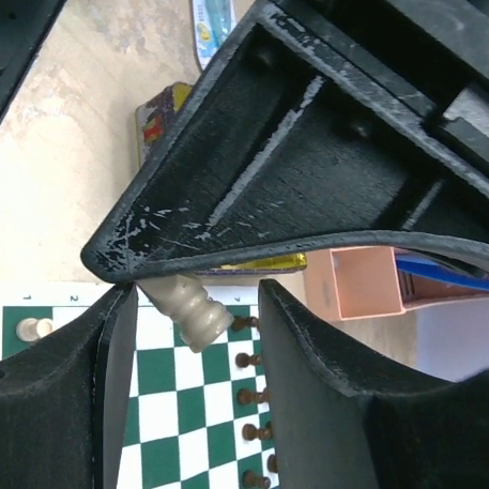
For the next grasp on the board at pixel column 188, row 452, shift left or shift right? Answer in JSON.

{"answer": "left"}

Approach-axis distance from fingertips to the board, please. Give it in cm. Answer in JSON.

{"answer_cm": 2.6}

